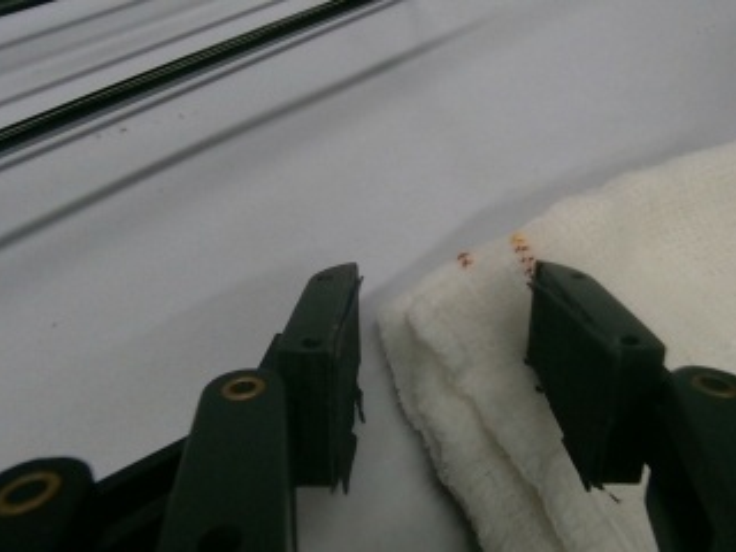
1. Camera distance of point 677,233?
0.117 meters
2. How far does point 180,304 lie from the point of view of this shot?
0.116 meters
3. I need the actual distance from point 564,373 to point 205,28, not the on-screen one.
0.141 meters
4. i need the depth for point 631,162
0.151 meters
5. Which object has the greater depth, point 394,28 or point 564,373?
Point 394,28
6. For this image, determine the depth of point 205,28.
0.152 meters
